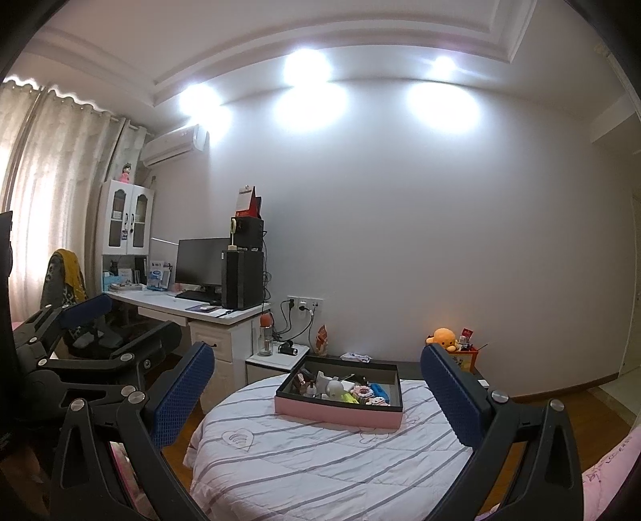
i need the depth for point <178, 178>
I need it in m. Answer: About 2.008 m from the camera.
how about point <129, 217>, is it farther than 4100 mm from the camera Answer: Nope.
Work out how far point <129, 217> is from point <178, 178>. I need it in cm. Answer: Approximately 63.1 cm.
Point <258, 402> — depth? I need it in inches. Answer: Its depth is about 20.8 in.
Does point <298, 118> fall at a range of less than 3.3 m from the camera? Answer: Yep.
